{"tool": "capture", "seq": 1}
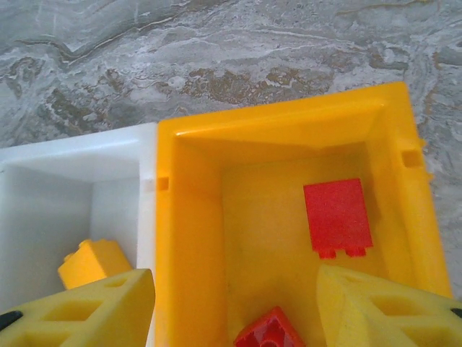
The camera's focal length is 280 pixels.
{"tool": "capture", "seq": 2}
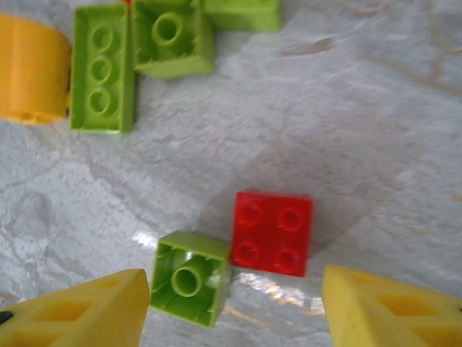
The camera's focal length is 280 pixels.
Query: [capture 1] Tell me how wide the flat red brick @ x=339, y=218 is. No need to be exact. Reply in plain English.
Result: That'd be about 3 centimeters.
